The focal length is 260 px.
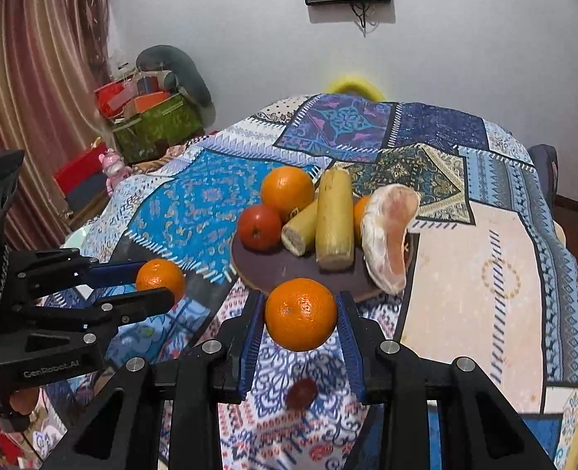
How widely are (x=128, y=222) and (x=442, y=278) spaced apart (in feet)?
1.402

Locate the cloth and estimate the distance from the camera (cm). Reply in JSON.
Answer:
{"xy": [463, 276], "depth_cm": 21.7}

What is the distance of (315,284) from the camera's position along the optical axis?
0.362 feet

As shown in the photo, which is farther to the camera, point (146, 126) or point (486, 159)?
point (146, 126)

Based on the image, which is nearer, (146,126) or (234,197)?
(234,197)

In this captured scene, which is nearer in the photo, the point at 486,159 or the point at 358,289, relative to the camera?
the point at 358,289

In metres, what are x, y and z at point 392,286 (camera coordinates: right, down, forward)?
(0.083, 0.041, 0.193)

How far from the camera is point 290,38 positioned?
1.031 m

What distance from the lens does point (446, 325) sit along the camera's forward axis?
7.40 inches

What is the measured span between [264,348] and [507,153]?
524 mm

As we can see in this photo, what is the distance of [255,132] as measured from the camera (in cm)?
50.7

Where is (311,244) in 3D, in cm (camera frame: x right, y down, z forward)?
(2.2, 1.0, 25.9)

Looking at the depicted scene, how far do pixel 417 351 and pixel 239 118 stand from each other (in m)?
1.605

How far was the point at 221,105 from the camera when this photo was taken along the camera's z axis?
145.2cm

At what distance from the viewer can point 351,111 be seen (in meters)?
0.516

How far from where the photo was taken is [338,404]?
0.526 ft

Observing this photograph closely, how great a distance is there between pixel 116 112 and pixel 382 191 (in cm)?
164.9

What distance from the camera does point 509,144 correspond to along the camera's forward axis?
0.345 meters
